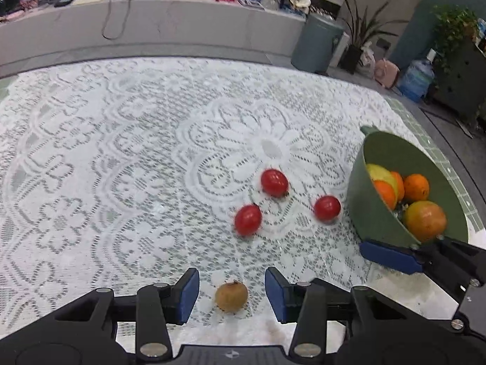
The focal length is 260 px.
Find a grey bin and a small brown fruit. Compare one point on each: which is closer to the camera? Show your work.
Grey bin: pixel (318, 43), depth ≈ 131.4 cm
Small brown fruit: pixel (231, 296), depth ≈ 20.9 cm
Compare the depths: 20.9 < 131.4
Closer to the camera: small brown fruit
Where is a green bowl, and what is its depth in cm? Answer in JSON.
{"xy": [364, 173], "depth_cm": 25.1}
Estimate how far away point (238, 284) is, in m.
0.21
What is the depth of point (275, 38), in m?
1.47
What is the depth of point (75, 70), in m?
0.38
